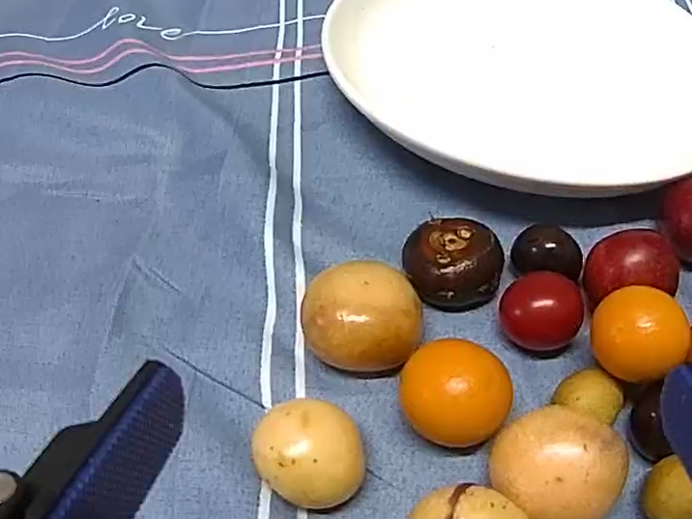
If this picture were projected onto a translucent screen, which side would the small orange fruit at x=455, y=386 be on for someone watching from behind it: left or right?
Left
Hooking the white oval plate at x=530, y=72 and towing it leftward across the picture would take it which way, toward the centre or away from the centre?
Toward the centre
Suppose a camera move to centre the white oval plate at x=530, y=72 is too large. Which side of centre will the white oval plate at x=530, y=72 end up on, left or right?
Left
